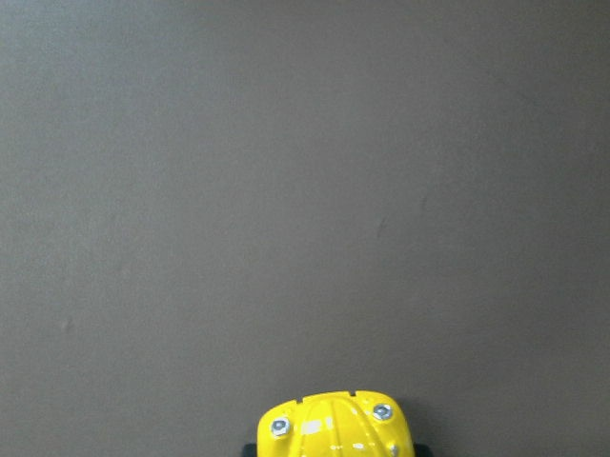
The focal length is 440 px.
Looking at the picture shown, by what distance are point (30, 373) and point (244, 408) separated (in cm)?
8.2

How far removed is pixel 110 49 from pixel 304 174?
0.343 feet

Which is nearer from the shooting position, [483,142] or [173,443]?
[173,443]

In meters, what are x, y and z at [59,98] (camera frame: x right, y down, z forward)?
(-0.106, -0.057, 0.191)

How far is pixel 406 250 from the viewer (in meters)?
0.175

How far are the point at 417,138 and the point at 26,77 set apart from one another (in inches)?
6.78

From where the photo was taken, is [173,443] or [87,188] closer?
[173,443]

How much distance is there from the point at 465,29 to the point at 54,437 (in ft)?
0.771

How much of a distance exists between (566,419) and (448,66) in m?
0.148

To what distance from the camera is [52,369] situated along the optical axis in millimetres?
167

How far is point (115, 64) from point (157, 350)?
0.125m

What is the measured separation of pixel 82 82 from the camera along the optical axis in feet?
0.632

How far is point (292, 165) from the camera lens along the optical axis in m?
0.184

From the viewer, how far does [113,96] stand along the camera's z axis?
0.627 feet

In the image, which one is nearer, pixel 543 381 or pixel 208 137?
pixel 543 381

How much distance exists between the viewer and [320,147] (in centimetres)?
18.5

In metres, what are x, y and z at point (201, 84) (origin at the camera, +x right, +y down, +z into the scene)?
(-0.045, -0.064, 0.192)

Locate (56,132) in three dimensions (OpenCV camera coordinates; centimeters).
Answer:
(-10.6, -4.2, 18.8)

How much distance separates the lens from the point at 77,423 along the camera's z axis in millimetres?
162

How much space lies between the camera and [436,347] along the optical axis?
0.167 meters

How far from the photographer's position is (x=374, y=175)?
0.182 m
